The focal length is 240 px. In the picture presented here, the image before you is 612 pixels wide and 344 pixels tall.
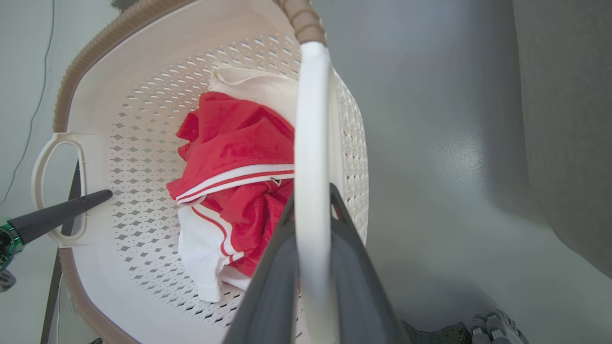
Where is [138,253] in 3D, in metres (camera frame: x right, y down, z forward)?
(-0.176, 0.088, 0.242)

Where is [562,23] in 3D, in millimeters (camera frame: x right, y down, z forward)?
(165, -95, 140)

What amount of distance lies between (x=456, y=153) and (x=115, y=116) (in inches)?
13.77

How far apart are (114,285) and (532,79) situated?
0.413m

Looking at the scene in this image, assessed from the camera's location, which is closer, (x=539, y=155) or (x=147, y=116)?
(x=539, y=155)

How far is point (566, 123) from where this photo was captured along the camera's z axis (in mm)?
143

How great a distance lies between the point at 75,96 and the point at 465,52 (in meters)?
0.375

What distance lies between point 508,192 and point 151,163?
0.380m

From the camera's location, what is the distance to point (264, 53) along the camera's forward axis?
7.67 inches

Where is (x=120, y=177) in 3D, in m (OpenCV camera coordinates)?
(-0.201, 0.008, 0.250)

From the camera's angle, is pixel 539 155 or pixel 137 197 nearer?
pixel 539 155

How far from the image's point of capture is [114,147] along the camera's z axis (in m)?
0.245

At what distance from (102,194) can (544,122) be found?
0.398 metres

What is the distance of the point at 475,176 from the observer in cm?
23.2

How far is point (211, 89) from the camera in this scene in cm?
23.8

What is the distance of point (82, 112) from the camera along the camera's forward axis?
213mm

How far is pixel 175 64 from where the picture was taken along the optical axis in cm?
21.3

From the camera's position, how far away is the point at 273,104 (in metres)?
0.223

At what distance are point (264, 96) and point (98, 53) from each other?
0.439 ft

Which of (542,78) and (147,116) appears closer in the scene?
(542,78)

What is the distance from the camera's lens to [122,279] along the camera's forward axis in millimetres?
221
